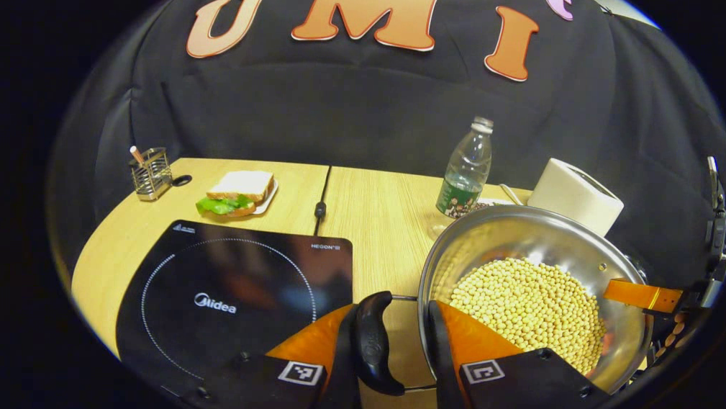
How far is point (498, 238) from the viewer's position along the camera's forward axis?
0.23 m

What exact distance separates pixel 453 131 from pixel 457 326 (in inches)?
21.79

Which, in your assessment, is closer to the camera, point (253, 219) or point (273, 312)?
point (273, 312)

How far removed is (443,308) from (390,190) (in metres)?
0.38

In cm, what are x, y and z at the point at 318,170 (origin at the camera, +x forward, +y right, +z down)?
(53.0, -10.6, -9.1)

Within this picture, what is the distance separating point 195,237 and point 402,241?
0.29 metres

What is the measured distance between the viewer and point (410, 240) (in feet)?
1.14

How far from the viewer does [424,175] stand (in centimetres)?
61.0

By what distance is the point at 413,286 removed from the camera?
267 mm

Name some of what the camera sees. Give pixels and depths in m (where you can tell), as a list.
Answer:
- plate (264, 206): 0.364 m
- cable (321, 203)
- plastic bottle (465, 171): 0.285 m
- black induction cooktop (232, 294): 0.175 m
- steel pot (505, 236): 0.228 m
- wire holder (149, 175)

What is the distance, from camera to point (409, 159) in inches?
22.90

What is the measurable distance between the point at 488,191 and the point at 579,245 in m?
0.30

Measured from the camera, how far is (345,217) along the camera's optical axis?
382 mm

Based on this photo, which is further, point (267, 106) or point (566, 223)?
point (267, 106)

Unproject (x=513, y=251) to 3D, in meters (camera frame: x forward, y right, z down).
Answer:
(0.235, 0.184, 0.068)

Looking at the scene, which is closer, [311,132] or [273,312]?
[273,312]

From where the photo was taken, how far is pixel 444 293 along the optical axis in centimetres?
19.0

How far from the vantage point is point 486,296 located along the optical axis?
197 millimetres
